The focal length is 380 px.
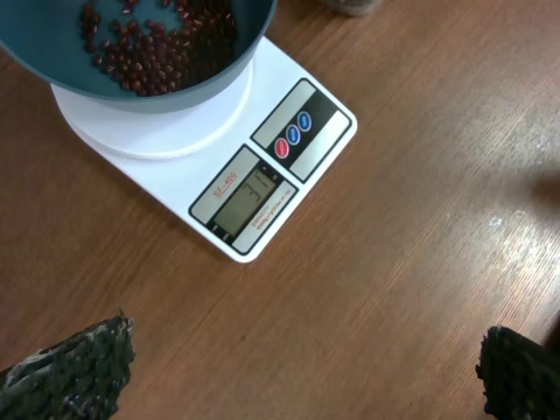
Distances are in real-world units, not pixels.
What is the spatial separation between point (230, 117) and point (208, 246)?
10.2cm

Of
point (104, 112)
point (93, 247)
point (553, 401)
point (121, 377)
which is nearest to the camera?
point (553, 401)

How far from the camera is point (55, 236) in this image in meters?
0.302

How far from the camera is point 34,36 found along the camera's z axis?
0.805 feet

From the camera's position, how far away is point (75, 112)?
27.7 cm

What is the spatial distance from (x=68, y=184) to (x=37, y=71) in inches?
4.53

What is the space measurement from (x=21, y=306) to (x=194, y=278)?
0.125m

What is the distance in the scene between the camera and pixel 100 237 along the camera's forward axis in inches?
11.94

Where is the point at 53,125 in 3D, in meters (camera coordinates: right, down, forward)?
(-0.177, -0.066, 0.311)

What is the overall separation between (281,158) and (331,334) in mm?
148

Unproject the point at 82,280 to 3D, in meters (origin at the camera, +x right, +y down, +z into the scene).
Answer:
(-0.149, 0.053, 0.299)

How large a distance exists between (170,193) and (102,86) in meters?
0.085

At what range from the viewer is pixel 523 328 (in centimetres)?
31.6

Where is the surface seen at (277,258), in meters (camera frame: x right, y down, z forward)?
(-0.002, 0.039, 0.310)

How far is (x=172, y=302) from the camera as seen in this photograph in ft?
0.988

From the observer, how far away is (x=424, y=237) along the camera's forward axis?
1.048 feet

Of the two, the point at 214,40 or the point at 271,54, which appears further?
the point at 271,54

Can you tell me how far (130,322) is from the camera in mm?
297

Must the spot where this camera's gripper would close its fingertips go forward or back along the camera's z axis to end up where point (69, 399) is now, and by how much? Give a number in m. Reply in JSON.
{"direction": "back", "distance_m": 0.018}

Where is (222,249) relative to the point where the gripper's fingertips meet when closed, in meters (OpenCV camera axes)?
(-0.050, -0.004, 0.196)

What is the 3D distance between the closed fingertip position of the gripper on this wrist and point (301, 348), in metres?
0.222

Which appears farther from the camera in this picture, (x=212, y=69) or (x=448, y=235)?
(x=448, y=235)

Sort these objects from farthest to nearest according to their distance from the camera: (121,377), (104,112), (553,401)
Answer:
(104,112), (121,377), (553,401)

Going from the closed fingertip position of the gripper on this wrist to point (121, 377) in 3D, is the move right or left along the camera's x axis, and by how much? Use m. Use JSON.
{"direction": "left", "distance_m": 0.046}

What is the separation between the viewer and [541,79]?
1.127 ft

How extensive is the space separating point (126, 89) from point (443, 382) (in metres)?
0.338
